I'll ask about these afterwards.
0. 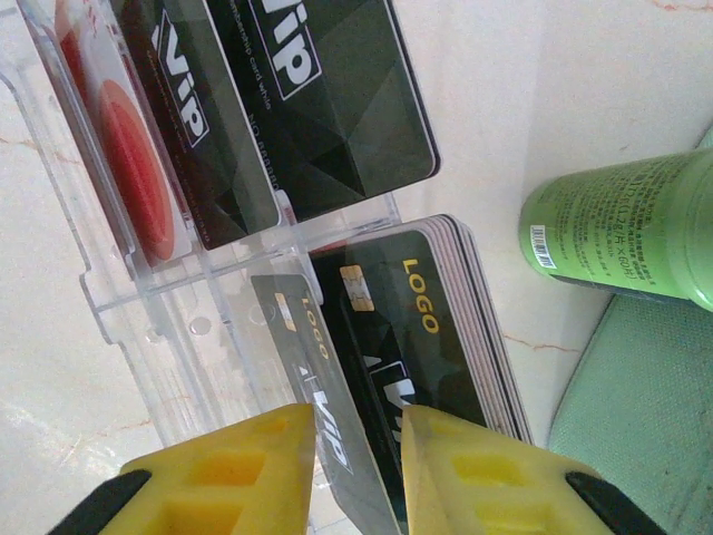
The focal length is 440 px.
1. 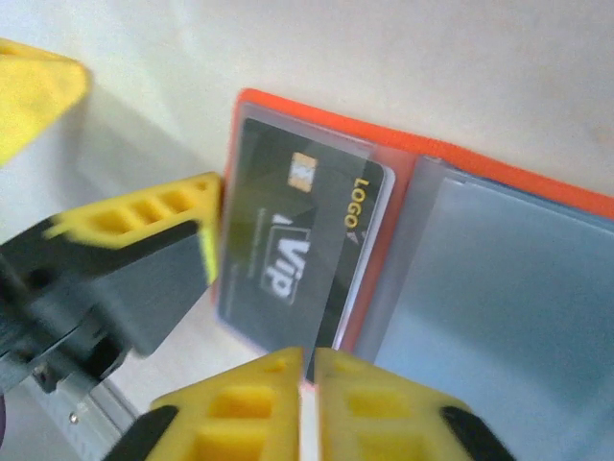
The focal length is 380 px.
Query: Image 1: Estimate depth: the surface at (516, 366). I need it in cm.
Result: 10.7 centimetres or so.
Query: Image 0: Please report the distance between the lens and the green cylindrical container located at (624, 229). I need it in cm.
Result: Roughly 13.6 centimetres.
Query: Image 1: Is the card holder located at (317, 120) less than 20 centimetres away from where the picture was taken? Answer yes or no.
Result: yes
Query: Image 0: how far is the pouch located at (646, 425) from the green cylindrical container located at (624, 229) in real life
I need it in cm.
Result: That's roughly 8.2 centimetres.
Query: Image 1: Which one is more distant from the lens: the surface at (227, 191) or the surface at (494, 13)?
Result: The surface at (227, 191) is the more distant one.
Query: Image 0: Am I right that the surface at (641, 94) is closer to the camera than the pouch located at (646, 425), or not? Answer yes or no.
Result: no
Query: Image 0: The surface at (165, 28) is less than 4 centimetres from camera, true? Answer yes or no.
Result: no
